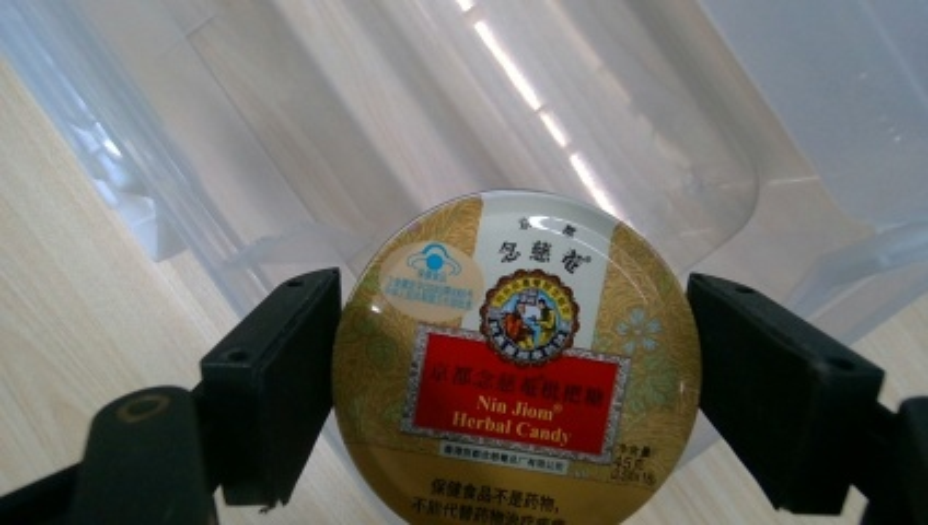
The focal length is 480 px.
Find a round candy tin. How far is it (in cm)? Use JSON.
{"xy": [517, 368], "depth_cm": 8.1}
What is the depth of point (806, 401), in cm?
6.5
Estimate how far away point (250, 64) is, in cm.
20.9
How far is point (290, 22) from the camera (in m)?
0.21
